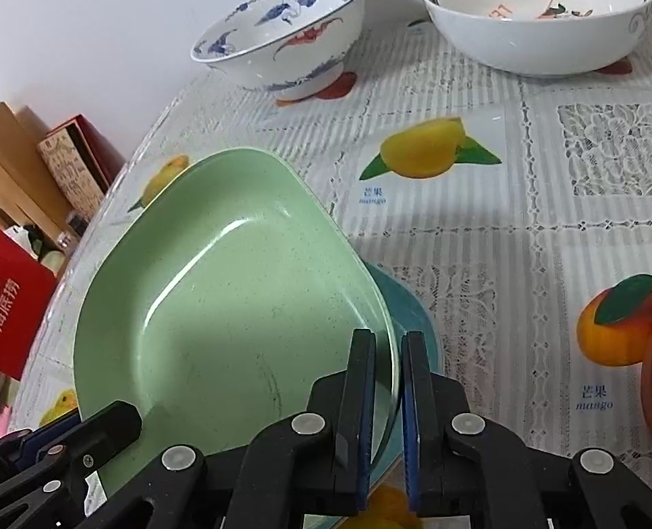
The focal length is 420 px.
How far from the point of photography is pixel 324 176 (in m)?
0.283

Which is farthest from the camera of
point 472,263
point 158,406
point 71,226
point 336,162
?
point 71,226

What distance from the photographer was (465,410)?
0.085 meters

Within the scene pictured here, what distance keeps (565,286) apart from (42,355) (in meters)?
0.406

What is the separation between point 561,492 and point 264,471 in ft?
0.178

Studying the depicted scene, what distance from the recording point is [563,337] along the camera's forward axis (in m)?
0.163

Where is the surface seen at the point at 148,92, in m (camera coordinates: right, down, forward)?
(-0.290, -0.262, 0.575)

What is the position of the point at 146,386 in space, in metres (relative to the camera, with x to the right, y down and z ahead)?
(-0.085, 0.057, 0.176)

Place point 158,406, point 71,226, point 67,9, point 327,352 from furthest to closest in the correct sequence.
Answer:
point 71,226
point 67,9
point 158,406
point 327,352

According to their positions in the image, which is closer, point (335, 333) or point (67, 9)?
point (335, 333)

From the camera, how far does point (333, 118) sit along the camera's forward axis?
1.066 feet

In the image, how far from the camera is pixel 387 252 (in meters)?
0.230

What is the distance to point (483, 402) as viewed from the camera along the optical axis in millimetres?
164

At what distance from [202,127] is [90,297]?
0.284m

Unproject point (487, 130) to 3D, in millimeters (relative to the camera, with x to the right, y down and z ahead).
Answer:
(103, -87, 244)

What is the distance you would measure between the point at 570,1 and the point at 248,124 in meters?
0.332

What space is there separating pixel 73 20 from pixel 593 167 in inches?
27.67

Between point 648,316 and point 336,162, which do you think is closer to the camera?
point 648,316

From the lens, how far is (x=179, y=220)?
0.182 metres

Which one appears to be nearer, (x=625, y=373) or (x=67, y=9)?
(x=625, y=373)

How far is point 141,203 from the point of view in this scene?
37.1 centimetres

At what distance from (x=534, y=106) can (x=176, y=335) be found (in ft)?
0.839

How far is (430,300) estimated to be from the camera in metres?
0.202
